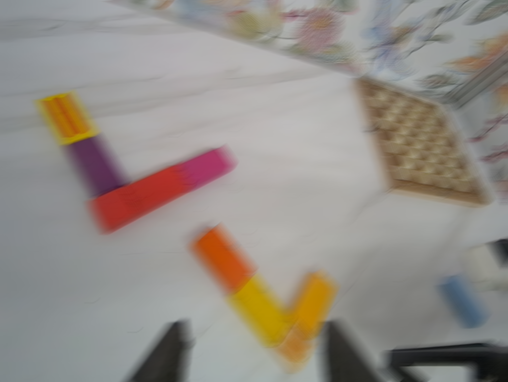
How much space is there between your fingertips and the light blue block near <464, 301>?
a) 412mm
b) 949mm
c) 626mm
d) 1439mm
a
